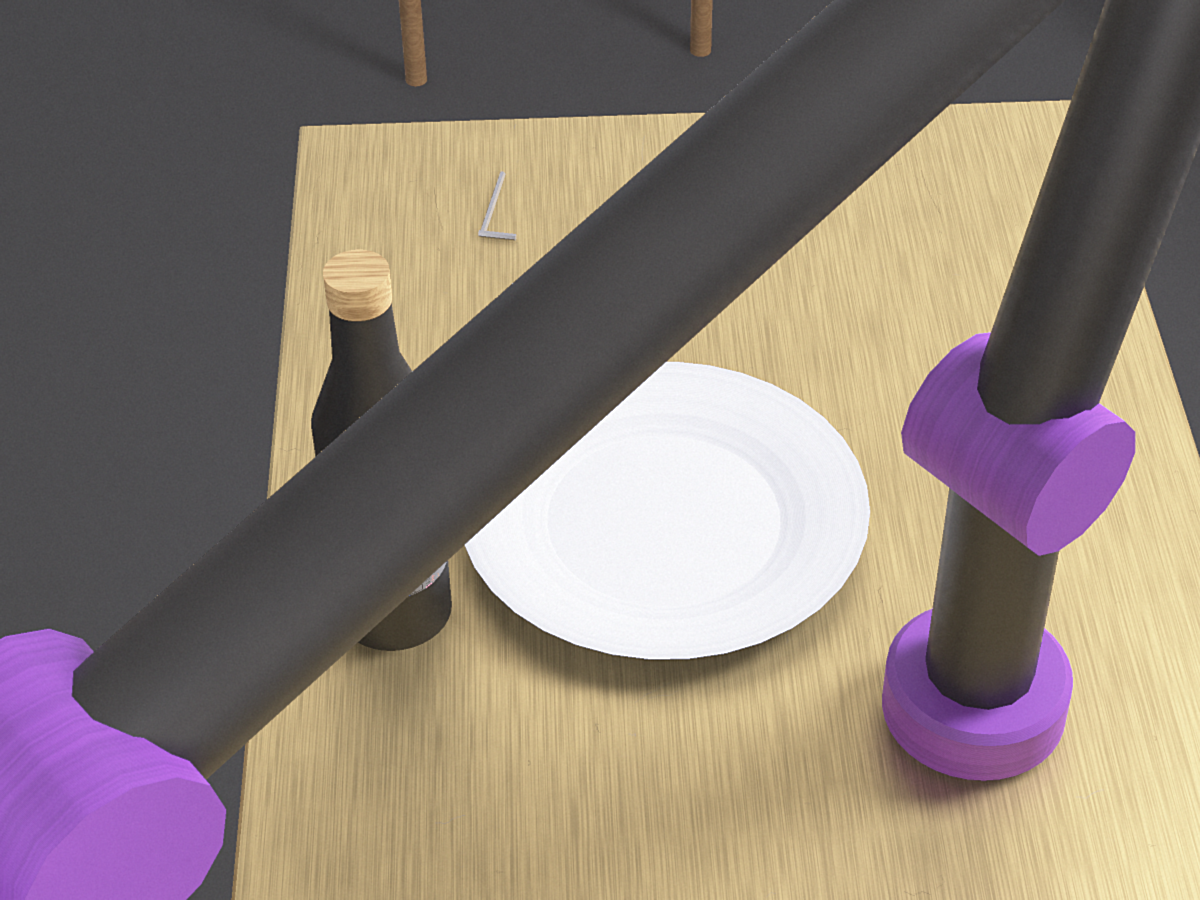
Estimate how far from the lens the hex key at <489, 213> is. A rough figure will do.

About 141 cm from the camera.

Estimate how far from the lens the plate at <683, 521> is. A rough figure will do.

About 122 cm from the camera.

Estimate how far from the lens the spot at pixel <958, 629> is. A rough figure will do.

About 106 cm from the camera.

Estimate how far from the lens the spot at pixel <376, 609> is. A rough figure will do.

About 71 cm from the camera.

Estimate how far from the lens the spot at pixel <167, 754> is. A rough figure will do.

About 68 cm from the camera.

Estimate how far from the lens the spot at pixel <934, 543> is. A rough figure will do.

About 122 cm from the camera.

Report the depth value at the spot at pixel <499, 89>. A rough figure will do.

Close to 296 cm.

